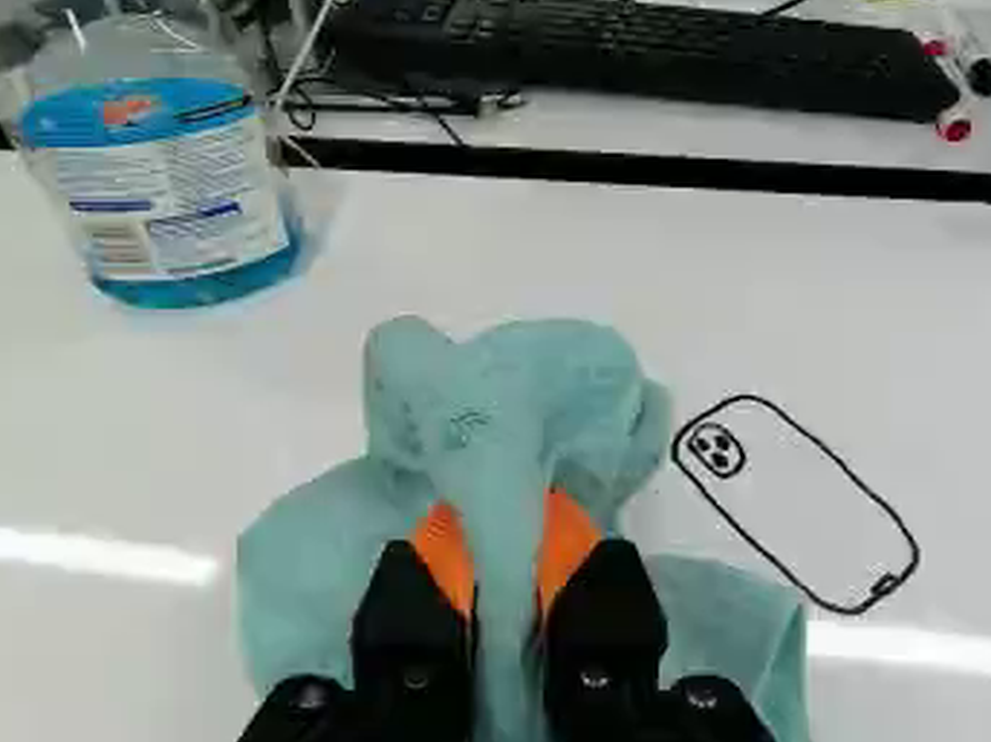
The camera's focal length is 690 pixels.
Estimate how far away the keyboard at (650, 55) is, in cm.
47.1
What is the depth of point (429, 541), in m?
0.139
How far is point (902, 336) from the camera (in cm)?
35.7
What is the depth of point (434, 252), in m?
0.393
